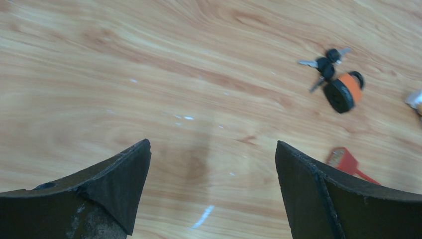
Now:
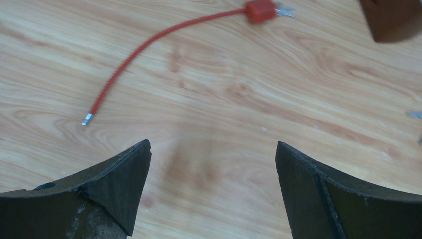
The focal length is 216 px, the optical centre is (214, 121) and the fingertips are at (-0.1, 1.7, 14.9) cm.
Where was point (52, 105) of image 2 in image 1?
out of view
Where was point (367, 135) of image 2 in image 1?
[257, 84]
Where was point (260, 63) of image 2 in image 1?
[127, 6]
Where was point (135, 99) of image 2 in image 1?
out of view
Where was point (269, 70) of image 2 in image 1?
[140, 15]
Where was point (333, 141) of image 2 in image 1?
[220, 92]
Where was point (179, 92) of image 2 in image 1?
[13, 38]
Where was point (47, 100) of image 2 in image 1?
out of view
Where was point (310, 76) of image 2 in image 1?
[191, 22]
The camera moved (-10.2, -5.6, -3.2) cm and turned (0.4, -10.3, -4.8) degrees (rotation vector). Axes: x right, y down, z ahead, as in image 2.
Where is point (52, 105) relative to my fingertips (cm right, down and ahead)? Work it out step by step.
Same point in image 1: out of view, so can't triangulate
Depth by eye: about 24.0 cm
Right of the camera: about -18.4 cm
Down from the camera: about -1.8 cm
Offset = (right, down, depth) - fingertips = (-18.4, -1.8, 24.0) - (-0.1, 1.7, 14.9) = (-18.3, -3.5, 9.1) cm
Would the fingertips close on that exact spot? no
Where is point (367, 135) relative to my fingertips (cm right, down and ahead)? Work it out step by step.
Same point in image 1: (257, 84)
Lens distortion: small
With the camera's turn undone = (257, 84) rotated by (-0.4, 10.3, 4.8) degrees = (302, 89)
Disparity in x = 302 - 367 = -65 px
Pixels from centre = 302 - 214 = 88 px
Depth = (focal length * move right - pixels from centre * move ahead) / disparity = (216 * (-10.2) - 88 * (-3.2)) / (-65) = (-2203.2 - (-281.6)) / (-65) = -1921.6 / (-65) = 29.6 cm
Right of the camera: about 21.2 cm
Down from the camera: about 1.9 cm
Offset = (right, down, depth) - fingertips = (21.2, 1.9, 29.6) - (-0.1, 1.7, 14.9) = (21.3, 0.2, 14.7) cm
Would the fingertips close on that exact spot? no
